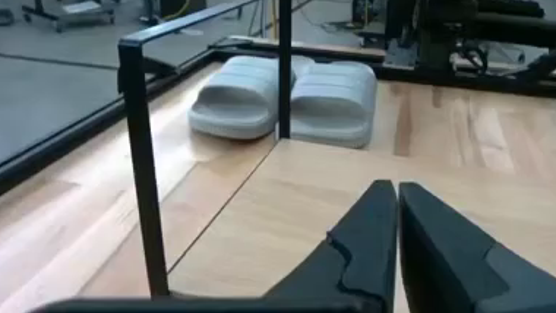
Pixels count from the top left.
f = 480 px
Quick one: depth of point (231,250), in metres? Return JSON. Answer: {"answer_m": 0.308}
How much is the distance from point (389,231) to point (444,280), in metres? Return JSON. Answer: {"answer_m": 0.013}
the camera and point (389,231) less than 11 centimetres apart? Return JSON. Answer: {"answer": true}
